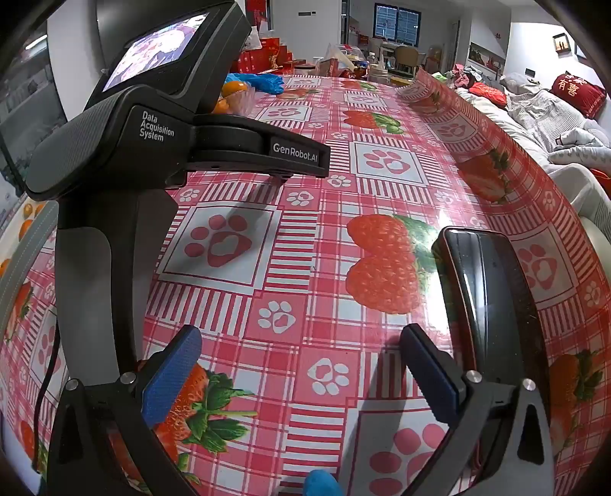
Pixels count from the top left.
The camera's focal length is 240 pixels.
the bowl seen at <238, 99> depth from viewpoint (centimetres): 22.0
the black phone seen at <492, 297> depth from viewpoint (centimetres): 10.7
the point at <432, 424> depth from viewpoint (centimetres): 8.0
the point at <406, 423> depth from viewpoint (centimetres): 8.3
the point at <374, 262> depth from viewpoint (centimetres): 13.7
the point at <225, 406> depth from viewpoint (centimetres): 9.1
